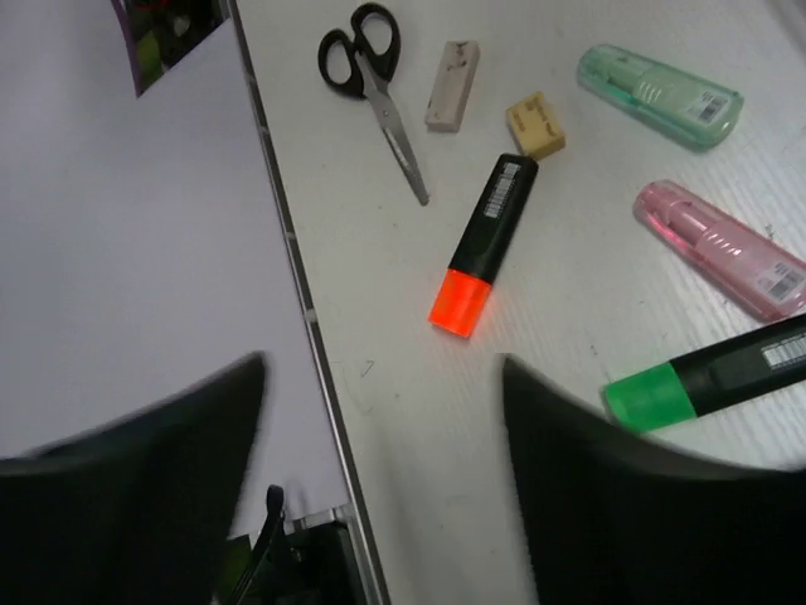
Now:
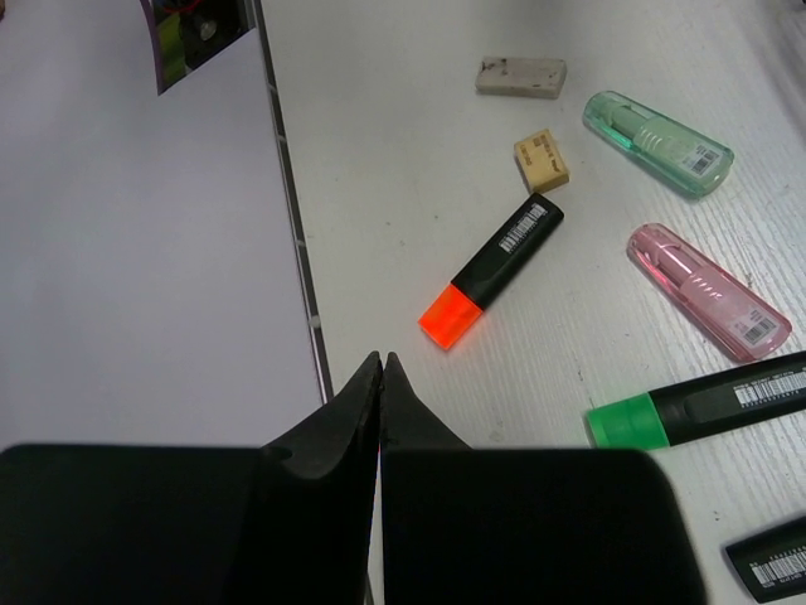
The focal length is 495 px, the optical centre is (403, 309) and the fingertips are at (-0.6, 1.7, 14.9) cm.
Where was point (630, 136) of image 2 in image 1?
[629, 90]
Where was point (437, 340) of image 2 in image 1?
[455, 331]
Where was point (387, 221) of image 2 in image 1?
[377, 205]
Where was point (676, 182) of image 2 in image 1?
[683, 133]
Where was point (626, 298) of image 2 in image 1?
[637, 263]
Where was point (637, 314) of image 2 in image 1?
[650, 279]
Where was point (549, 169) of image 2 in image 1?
[544, 133]
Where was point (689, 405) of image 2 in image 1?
[715, 371]
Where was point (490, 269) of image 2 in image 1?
[484, 240]
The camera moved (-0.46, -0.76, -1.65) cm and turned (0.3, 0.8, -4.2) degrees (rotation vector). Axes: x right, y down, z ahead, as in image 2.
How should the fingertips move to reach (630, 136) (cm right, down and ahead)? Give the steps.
In image 1: (629, 90)
Lens distortion: small
Without the rotation = (629, 90) rotated by (-0.3, -0.8, 4.2) degrees = (635, 111)
Parallax in y = 111 - 136 = -25 px
Pixels from centre = 111 - 309 = -198 px
Depth = (focal length * move down - pixels from centre * move ahead) / parallax = (495 * (-0.76) - (-198) * (-1.65)) / (-25) = (-376.2 - 326.7) / (-25) = -702.9 / (-25) = 28.1 cm
Right of the camera = (x - centre x) * depth / focal length = (630 - 403) * 28.1 / 495 = 12.9 cm
Down from the camera = (y - centre y) * depth / focal length = (136 - 309) * 28.1 / 495 = -9.8 cm
From the fingertips = (right, down, depth) - fingertips = (12.9, -9.8, 28.1) - (-0.6, 1.7, 14.9) = (13.5, -11.5, 13.2) cm
Between the fingers? no
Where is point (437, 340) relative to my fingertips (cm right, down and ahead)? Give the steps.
In image 1: (455, 331)
Lens distortion: small
Without the rotation = (455, 331) rotated by (-0.3, -0.8, 4.2) degrees = (446, 337)
Parallax in x = 446 - 437 = 9 px, too small to triangulate
Depth: about 29.2 cm
Right of the camera = (x - centre x) * depth / focal length = (437 - 403) * 29.2 / 495 = 2.0 cm
Down from the camera = (y - centre y) * depth / focal length = (340 - 309) * 29.2 / 495 = 1.8 cm
From the fingertips = (right, down, depth) - fingertips = (2.0, 1.8, 29.2) - (-0.6, 1.7, 14.9) = (2.6, 0.1, 14.3) cm
Between the fingers? no
